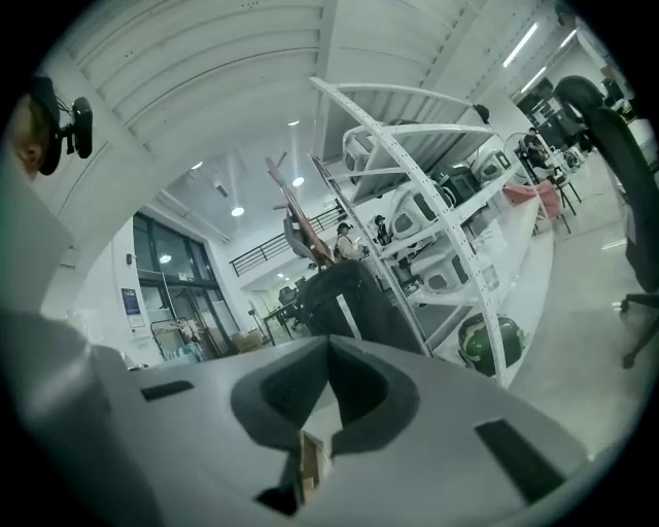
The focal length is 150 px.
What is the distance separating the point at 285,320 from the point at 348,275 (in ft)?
13.393

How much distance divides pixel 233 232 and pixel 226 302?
2972mm

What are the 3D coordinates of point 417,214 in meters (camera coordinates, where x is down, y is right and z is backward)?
(-0.208, 0.397, -0.628)

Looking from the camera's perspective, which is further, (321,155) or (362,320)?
(321,155)

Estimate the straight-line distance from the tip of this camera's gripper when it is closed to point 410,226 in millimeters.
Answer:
724

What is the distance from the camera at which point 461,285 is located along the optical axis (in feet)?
2.014

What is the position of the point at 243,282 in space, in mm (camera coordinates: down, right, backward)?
(858, -3389, -5642)

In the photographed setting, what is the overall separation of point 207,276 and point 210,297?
91.4cm

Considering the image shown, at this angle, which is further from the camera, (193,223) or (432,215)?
(193,223)

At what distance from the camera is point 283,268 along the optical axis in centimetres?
581.1

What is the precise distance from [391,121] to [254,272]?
6.180 metres

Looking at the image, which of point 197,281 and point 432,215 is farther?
point 197,281

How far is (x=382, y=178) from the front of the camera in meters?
0.901

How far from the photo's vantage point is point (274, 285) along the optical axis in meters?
5.671

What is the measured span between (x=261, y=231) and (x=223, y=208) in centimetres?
173.7

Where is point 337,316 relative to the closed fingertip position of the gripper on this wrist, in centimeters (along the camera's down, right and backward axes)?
(13.5, 3.4, -39.9)

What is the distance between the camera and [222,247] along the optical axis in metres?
5.724

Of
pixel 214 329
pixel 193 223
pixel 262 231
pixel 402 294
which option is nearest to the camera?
pixel 402 294

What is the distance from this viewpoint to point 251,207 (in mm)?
5527

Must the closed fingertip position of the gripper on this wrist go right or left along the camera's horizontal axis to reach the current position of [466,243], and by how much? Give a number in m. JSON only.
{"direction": "right", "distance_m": 0.462}

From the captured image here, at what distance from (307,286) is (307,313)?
8.9 cm

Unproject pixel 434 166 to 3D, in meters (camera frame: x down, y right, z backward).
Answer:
(-0.839, 0.926, -1.092)

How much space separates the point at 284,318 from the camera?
402.2 centimetres

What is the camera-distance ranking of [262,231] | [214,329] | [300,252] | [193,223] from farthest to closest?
[262,231]
[193,223]
[214,329]
[300,252]

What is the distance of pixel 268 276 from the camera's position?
570.0cm

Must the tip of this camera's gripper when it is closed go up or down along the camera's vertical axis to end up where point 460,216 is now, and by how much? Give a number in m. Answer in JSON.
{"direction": "up", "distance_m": 0.204}

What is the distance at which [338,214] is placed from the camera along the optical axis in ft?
22.531
